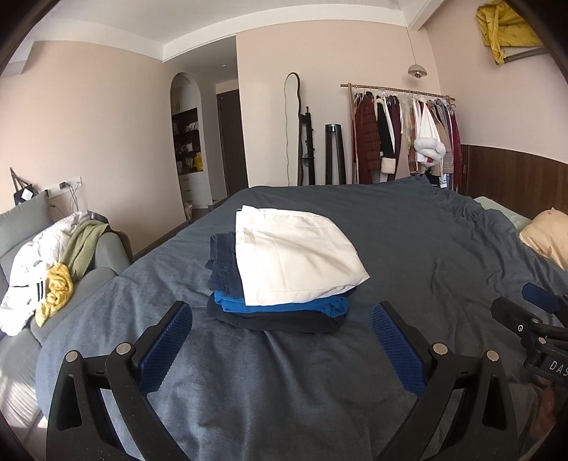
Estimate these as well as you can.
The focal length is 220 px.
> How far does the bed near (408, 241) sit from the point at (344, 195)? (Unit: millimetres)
680 millimetres
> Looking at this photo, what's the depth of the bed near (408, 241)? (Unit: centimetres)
67 centimetres
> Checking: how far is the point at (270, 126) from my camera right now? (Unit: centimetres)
192 centimetres
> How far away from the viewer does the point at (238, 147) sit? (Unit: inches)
134 inches
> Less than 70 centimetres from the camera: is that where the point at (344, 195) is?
no
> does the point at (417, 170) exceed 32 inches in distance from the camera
yes
